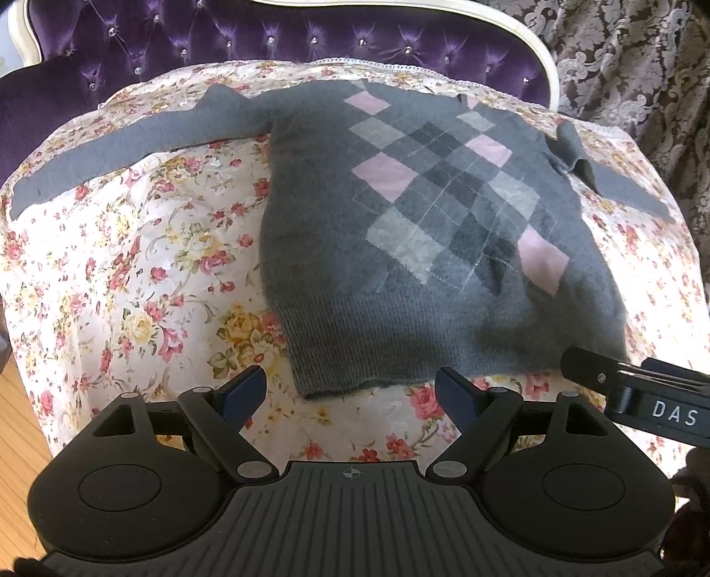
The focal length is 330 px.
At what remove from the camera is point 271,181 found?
0.268m

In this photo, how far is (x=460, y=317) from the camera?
20.2 cm

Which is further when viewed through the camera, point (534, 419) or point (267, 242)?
point (267, 242)

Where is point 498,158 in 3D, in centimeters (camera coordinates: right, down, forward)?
(17.7, -16.5, 34.6)

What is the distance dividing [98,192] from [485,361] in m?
0.394

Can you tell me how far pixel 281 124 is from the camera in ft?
1.076

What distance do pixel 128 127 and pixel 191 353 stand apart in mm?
360

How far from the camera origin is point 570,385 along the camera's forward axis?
19.2cm

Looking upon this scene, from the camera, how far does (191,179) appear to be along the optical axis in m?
0.284

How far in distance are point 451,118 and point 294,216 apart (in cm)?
30.6

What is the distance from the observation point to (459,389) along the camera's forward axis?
0.112 meters

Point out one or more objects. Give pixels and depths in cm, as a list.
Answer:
- sweater [444,231]: 25.0 cm

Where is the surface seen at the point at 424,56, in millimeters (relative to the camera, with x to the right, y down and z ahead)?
(148, -485, 528)

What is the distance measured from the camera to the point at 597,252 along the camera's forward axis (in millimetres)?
274

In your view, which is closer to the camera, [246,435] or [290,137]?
[246,435]

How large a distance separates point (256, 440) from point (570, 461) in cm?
15.6

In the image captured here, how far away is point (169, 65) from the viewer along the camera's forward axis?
0.485 metres
